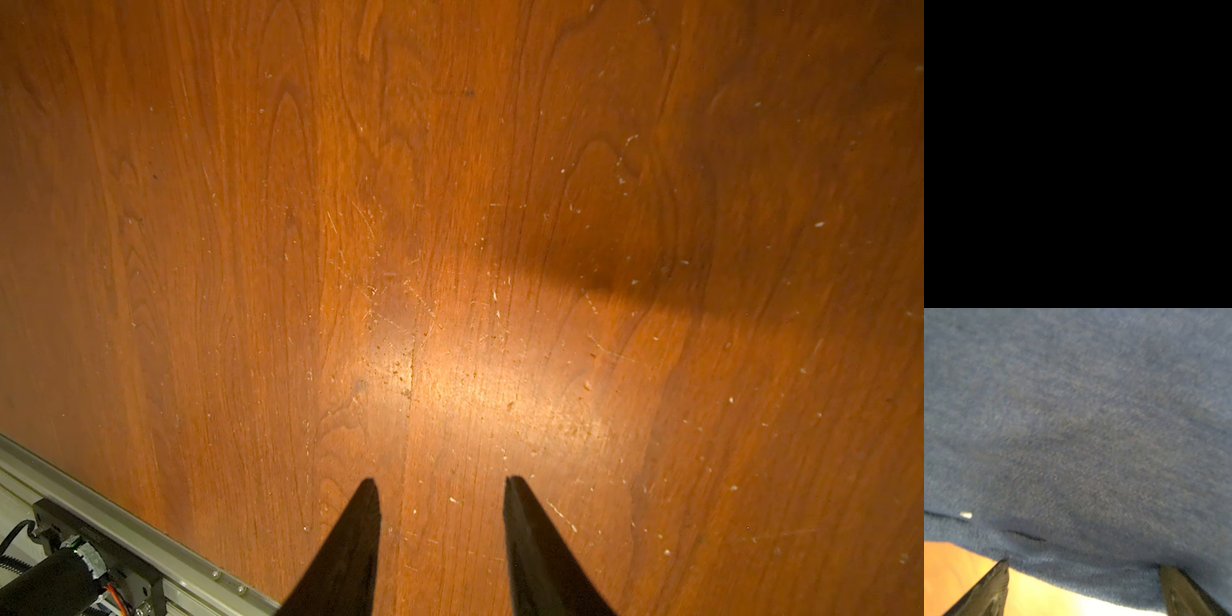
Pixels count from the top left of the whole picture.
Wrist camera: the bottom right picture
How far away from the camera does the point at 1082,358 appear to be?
8.5 centimetres

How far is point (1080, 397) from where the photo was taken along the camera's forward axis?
0.282 feet

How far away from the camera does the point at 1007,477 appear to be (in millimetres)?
95

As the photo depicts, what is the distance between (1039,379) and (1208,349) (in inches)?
3.16

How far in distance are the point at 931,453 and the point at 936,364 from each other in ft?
0.142

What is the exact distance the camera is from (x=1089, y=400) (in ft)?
0.281

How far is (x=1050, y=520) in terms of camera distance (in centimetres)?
9.3

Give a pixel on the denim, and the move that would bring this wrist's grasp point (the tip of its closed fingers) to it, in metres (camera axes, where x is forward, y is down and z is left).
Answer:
[1083,414], offset (-0.006, -0.075, 0.001)

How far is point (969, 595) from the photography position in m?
0.068

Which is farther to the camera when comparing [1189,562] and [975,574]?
[975,574]

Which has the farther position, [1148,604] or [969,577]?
[969,577]

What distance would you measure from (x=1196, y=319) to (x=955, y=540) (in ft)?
0.539

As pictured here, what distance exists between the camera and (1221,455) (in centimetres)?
8.1

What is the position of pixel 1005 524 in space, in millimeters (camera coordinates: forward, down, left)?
(98, 33, 40)

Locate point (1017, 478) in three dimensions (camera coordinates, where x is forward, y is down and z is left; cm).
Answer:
(9.4, 0.9, 3.2)

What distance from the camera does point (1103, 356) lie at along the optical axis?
3.29 inches

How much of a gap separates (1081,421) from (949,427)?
2.75 inches
